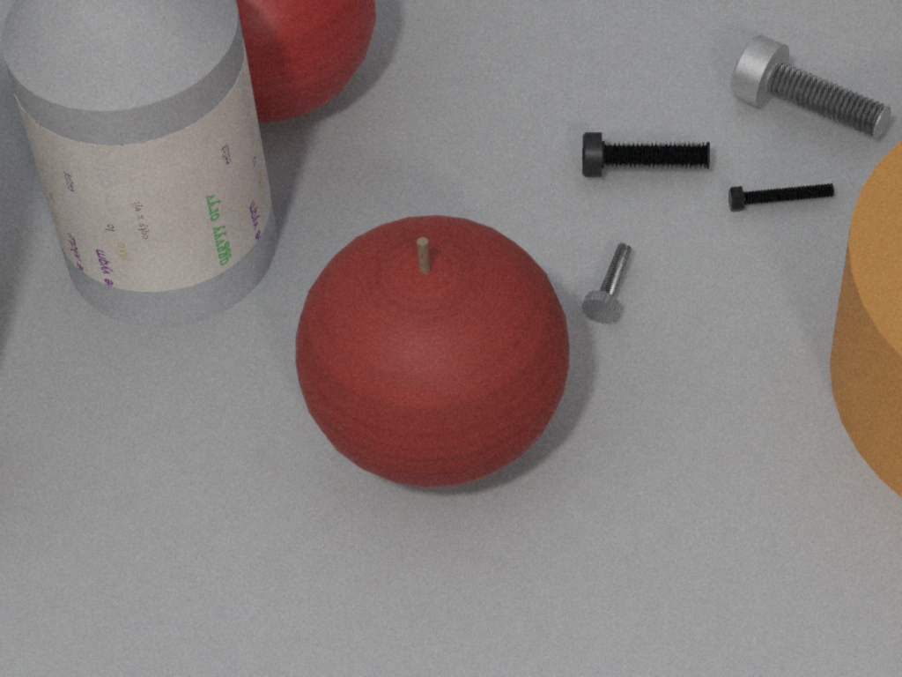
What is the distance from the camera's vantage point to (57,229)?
54.2 centimetres

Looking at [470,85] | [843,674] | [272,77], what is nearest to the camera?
[843,674]

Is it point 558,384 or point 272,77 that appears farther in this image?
point 272,77

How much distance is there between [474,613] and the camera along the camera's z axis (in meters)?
0.492

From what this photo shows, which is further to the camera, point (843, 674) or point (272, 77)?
point (272, 77)

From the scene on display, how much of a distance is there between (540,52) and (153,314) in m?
0.144

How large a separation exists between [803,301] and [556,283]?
6.5cm

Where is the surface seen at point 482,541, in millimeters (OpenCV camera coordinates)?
(8, 49, 504)

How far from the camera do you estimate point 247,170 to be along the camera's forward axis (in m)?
0.529

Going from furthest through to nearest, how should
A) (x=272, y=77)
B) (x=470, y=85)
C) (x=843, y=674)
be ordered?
1. (x=470, y=85)
2. (x=272, y=77)
3. (x=843, y=674)

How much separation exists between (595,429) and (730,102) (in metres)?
0.121

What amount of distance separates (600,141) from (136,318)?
0.443 ft

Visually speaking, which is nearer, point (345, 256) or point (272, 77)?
point (345, 256)

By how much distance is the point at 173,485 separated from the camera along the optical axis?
51.9 centimetres

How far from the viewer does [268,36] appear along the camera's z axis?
21.70 inches

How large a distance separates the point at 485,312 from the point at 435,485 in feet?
0.153

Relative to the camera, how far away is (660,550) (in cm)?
50.0

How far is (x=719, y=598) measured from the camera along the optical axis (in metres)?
0.491

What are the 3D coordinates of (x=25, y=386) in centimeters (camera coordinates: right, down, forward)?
(-11.1, 1.3, 54.1)

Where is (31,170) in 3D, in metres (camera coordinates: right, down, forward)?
(-0.119, -0.048, 0.588)

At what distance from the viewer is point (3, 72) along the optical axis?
0.613 meters

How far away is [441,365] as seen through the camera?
47.0 centimetres

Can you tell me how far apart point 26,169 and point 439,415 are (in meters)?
0.178
